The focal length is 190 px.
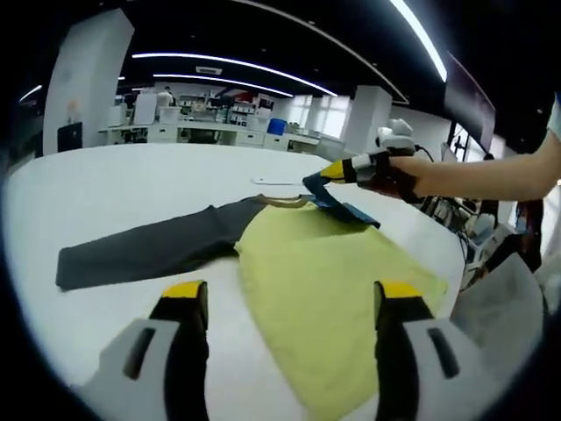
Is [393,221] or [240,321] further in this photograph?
[393,221]

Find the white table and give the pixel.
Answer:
(113, 193)

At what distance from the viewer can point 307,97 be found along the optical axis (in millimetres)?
5950

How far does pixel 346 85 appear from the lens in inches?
175.30

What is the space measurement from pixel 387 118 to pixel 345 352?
5186 millimetres

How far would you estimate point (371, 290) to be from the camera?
242 millimetres

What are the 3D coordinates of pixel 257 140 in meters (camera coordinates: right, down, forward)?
(-0.436, -0.897, 2.405)

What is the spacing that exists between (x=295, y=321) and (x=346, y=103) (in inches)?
242.34

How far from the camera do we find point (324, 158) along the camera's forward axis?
9.098 ft

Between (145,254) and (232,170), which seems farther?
(232,170)

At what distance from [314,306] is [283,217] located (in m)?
0.214

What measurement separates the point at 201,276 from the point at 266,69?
559.8 centimetres

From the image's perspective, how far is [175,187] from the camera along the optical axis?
40.6 centimetres

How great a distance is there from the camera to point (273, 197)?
1.525 feet

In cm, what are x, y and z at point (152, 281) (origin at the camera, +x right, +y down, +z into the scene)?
(-16.7, 9.2, 16.8)

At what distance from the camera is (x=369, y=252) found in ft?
1.114

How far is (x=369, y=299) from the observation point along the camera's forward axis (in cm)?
22.6

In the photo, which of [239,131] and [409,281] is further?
[239,131]
